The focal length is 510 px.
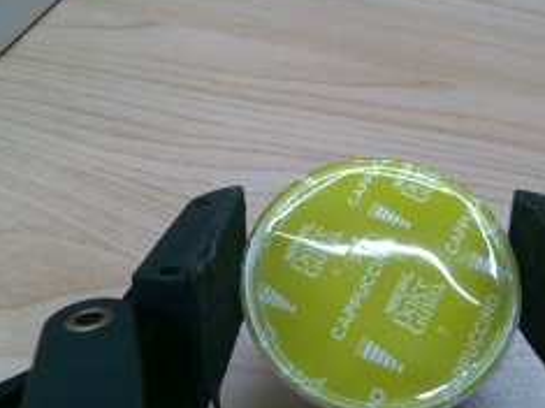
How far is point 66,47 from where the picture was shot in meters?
0.196

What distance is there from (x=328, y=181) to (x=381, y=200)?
1.1cm

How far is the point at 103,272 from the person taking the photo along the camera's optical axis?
0.462ft

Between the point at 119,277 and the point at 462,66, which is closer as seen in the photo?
the point at 119,277

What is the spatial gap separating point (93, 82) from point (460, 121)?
12.7 centimetres

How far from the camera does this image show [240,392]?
0.393 ft

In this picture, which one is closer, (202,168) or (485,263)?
(485,263)

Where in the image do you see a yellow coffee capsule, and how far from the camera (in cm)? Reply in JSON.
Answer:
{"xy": [379, 286], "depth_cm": 8.8}

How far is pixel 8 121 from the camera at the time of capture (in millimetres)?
175

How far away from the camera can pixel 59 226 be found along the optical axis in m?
0.151

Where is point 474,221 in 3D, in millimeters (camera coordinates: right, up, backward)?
(37, -3, -89)

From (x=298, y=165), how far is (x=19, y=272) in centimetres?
8.2

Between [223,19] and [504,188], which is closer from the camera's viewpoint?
[504,188]

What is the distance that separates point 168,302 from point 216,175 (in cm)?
8.8

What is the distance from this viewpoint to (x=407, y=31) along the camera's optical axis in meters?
0.193

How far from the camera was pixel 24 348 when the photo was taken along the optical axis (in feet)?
0.427

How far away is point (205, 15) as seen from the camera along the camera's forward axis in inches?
8.03

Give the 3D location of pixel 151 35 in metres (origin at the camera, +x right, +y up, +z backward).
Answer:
(-0.044, 0.063, -0.198)
